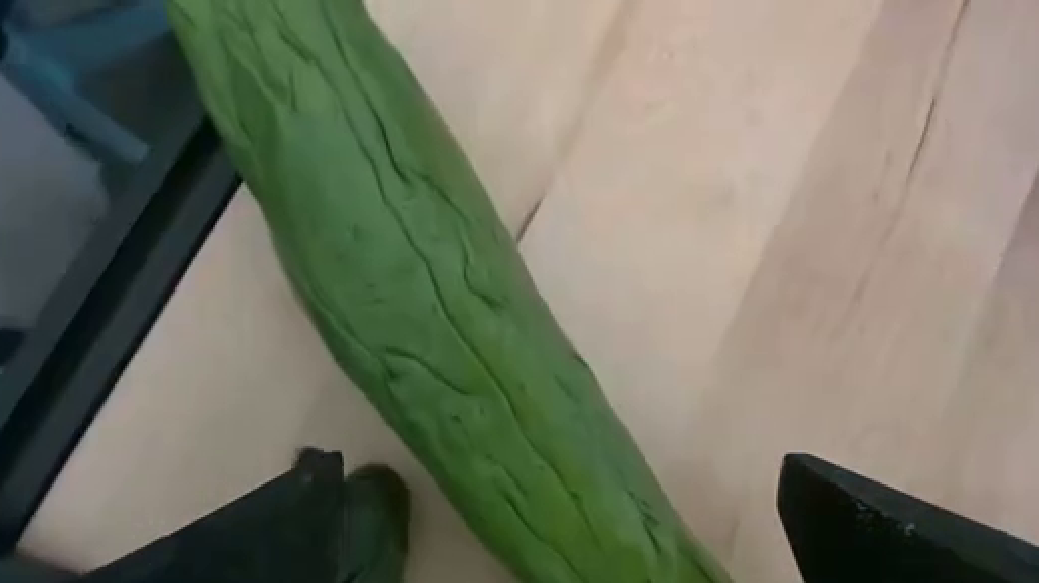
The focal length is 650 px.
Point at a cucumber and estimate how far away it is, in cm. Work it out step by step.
Pixel: (459, 342)
Opposite edges: (379, 410), (548, 305)
Apparent span = √((548 − 379)² + (410 − 305)²) = 199 px
True span ≈ 3.2 cm
Distance from the camera = focal length × true span ÷ apparent span = 650 × 3.2 ÷ 199 = 10.5 cm
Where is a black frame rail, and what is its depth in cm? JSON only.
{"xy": [77, 382], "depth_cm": 12.1}
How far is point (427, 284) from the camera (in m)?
0.10
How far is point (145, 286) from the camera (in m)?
0.12
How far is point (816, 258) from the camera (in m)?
0.13
